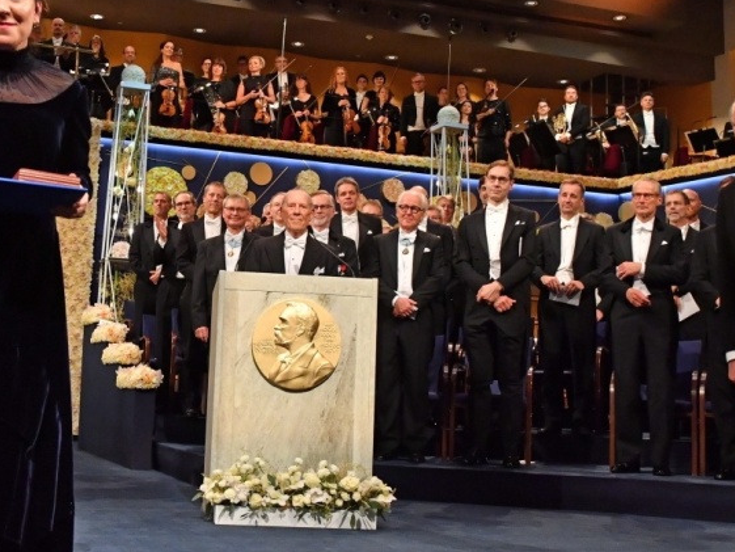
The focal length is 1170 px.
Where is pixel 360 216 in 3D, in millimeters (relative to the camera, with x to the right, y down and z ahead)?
(-44, -376, 7522)

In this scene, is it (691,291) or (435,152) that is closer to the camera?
(691,291)

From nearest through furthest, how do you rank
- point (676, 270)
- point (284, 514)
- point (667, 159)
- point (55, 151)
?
point (55, 151) → point (284, 514) → point (676, 270) → point (667, 159)

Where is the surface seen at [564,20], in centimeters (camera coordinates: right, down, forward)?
(263, -344, 1616)

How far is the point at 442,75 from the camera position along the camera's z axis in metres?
17.8

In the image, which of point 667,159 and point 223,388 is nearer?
point 223,388

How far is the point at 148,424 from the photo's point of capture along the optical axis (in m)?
6.78

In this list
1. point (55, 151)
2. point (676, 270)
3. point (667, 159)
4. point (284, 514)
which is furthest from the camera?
point (667, 159)

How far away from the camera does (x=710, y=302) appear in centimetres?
602

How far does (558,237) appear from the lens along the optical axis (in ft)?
22.1

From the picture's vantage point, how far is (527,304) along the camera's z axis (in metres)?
6.29

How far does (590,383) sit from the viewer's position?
6746mm

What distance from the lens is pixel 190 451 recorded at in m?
6.10

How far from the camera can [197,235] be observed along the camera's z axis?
306 inches

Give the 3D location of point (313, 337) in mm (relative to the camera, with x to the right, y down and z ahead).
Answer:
(-226, 259, 4925)

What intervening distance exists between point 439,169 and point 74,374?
3948 millimetres

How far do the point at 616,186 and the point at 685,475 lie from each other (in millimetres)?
8665

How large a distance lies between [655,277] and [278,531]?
2591 millimetres

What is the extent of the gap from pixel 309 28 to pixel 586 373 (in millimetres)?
9919

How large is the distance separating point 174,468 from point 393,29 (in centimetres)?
1022

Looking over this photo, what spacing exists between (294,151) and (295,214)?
7.01 m

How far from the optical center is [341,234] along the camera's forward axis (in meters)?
6.59

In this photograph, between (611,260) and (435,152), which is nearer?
(611,260)
